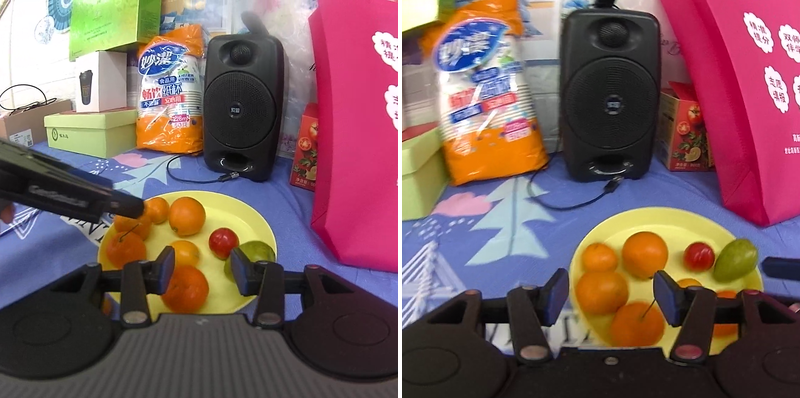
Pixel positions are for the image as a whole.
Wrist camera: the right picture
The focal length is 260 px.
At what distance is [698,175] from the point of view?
389 millimetres

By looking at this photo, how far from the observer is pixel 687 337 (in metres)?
0.065

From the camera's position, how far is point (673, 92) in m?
0.364

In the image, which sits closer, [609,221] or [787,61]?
[609,221]

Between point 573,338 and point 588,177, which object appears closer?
point 573,338

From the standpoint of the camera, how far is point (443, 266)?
0.233 meters

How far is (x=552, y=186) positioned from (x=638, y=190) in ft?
0.381

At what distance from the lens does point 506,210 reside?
0.308 m

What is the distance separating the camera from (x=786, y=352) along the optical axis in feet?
0.152

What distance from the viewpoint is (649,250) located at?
221 millimetres

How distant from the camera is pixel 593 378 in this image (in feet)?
0.161

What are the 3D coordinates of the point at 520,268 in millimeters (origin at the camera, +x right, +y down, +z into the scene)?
(-77, 66, 238)

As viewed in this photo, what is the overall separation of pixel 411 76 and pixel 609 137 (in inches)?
13.60

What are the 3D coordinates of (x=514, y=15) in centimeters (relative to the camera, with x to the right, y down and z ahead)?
(-13.0, -27.4, 30.6)

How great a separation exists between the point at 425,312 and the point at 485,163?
21.2cm

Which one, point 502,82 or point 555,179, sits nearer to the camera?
point 502,82

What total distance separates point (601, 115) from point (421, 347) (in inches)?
11.93

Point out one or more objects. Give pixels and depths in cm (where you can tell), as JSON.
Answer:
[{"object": "black speaker", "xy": [611, 95], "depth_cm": 30.2}, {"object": "pink bag", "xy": [770, 95], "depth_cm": 28.3}, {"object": "yellow plate", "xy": [671, 222], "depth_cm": 29.3}, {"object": "cable", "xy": [613, 184]}, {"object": "small red box", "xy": [685, 134], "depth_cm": 36.3}, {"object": "red tomato", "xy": [698, 256], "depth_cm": 23.5}]
